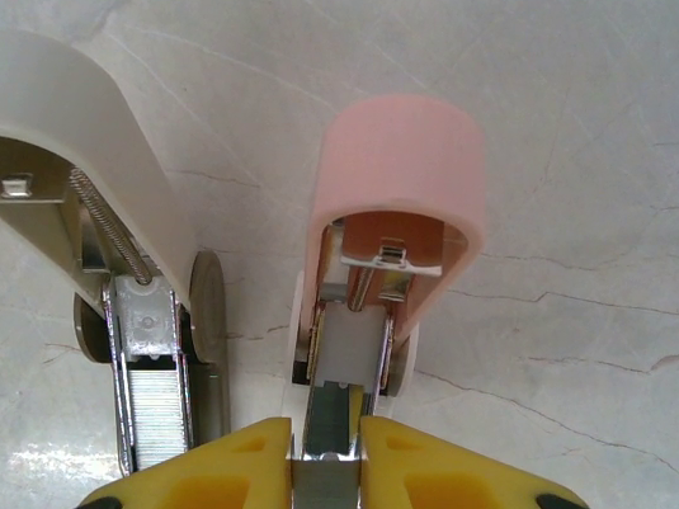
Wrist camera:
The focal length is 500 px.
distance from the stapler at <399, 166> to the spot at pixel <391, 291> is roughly 4.7 centimetres
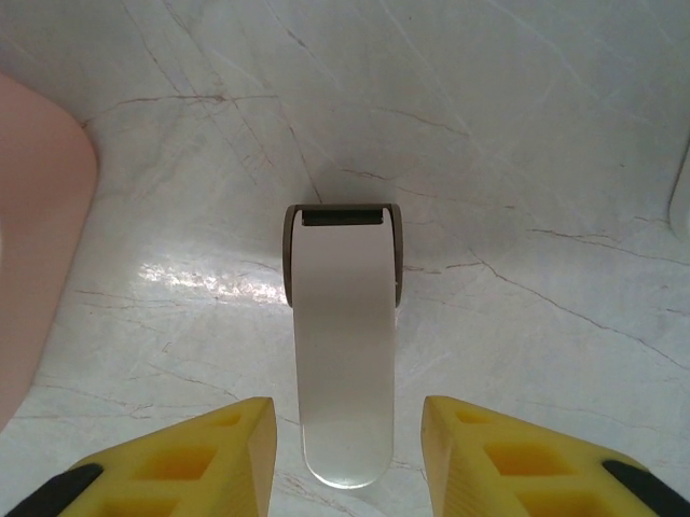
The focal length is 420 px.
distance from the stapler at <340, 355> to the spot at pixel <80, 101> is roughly 9.0 centimetres
